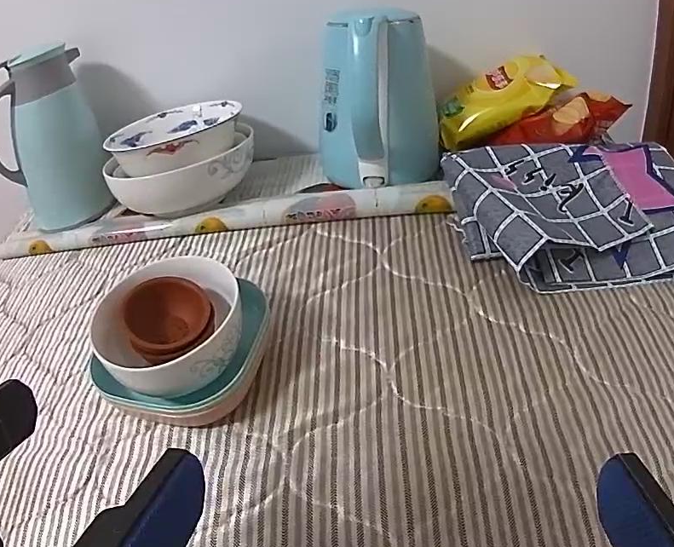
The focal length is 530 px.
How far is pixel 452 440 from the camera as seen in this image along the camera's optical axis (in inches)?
13.54

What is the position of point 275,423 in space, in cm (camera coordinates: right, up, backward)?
(-4.7, -11.0, -37.5)

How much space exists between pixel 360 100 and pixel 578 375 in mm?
321

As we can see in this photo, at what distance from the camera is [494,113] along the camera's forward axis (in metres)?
0.594

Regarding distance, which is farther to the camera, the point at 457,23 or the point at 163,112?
the point at 163,112

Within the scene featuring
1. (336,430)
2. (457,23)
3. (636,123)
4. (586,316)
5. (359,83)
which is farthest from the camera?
(636,123)

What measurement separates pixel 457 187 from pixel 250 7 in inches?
14.86

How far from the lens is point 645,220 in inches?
18.20

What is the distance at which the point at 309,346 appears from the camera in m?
0.434

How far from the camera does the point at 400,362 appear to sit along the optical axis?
0.408 m

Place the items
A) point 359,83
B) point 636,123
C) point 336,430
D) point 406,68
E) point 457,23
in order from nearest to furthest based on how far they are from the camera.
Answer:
point 336,430 → point 359,83 → point 406,68 → point 457,23 → point 636,123

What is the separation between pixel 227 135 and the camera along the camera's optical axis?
0.599 metres

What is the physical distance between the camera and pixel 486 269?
48.7 centimetres

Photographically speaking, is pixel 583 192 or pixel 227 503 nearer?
pixel 227 503

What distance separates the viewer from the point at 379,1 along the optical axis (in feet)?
2.038

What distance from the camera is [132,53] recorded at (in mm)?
657

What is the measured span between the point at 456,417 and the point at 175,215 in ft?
1.322

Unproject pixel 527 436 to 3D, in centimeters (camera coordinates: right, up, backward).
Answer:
(13.2, -11.4, -33.7)

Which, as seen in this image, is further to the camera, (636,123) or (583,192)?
(636,123)

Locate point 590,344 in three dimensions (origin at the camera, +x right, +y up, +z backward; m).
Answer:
(0.209, -0.057, -0.395)

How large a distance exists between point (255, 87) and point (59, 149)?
0.912 ft

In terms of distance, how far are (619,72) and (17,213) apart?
99.8 centimetres

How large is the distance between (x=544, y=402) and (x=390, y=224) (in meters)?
0.271
